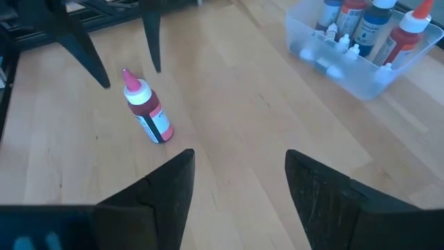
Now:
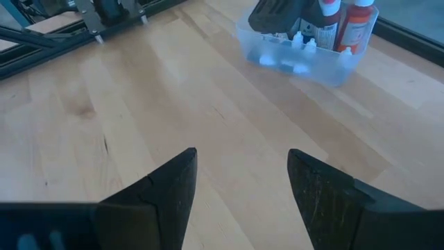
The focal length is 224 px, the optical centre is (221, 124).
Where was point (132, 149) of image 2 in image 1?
[177, 120]
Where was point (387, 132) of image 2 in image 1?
[439, 148]
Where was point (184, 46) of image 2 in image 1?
[236, 32]
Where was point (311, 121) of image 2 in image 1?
[357, 123]
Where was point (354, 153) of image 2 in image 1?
[400, 162]
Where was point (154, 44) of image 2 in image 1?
[206, 26]
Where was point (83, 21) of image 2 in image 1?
out of view
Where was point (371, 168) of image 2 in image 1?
[416, 180]
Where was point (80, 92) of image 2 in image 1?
[132, 60]
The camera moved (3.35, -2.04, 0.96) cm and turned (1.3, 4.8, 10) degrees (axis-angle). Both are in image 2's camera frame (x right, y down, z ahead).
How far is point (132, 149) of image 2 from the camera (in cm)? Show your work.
In image 1: (177, 120)
Lens distortion: small
Corrected for the turn = (177, 120) rotated by (-1.3, -4.8, -10) degrees = (158, 135)
Parallax in x = 158 − 132 = 26 px
Pixels from centre = 158 − 221 = -63 px
Depth = (focal length × move right − pixels from centre × move ahead) ÷ parallax = (224 × 3.35 − (-63) × 0.96) ÷ 26 = (750.4 − (-60.48)) ÷ 26 = 810.88 ÷ 26 = 31.2 cm
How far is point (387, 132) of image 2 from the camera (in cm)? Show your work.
In image 1: (439, 148)
Lens distortion: small
Corrected for the turn = (439, 148) rotated by (-1.3, -4.8, -10) degrees = (407, 117)
Parallax in x = 407 − 387 = 20 px
Pixels from centre = 407 − 221 = 186 px
Depth = (focal length × move right − pixels from centre × move ahead) ÷ parallax = (224 × 3.35 − 186 × 0.96) ÷ 20 = (750.4 − 178.56) ÷ 20 = 571.84 ÷ 20 = 28.6 cm
